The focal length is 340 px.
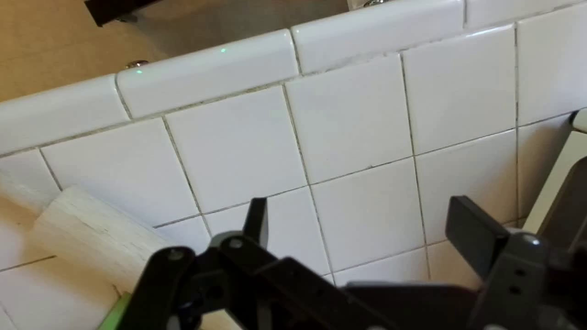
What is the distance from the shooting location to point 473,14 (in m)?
0.303

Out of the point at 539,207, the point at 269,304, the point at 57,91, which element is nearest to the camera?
the point at 269,304

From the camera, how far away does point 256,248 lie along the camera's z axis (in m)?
0.114

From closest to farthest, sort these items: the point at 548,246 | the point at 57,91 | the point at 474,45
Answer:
the point at 548,246 < the point at 57,91 < the point at 474,45

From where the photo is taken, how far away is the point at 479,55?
316 millimetres

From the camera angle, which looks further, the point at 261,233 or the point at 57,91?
the point at 57,91

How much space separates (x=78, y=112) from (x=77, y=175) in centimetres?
6.0

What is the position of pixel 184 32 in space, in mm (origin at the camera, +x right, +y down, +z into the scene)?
(-267, -323, 805)

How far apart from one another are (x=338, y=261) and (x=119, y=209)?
22.9 centimetres

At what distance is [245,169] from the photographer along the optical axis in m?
0.327

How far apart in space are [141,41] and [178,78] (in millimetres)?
615

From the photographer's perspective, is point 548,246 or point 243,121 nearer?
point 548,246

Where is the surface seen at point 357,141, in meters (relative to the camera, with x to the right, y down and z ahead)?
(0.060, -0.025, 0.331)

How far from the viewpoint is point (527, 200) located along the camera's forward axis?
0.377m

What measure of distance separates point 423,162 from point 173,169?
250 millimetres

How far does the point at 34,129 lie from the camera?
11.57 inches

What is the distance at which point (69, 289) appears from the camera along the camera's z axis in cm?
34.8

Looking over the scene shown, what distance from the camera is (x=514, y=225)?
38.7 centimetres

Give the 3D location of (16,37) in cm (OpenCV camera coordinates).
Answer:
(-63.8, -29.7, 77.0)

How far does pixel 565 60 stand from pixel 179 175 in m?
0.390

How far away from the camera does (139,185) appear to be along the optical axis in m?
0.321

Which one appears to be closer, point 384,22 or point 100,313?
point 384,22

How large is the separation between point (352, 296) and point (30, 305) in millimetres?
408
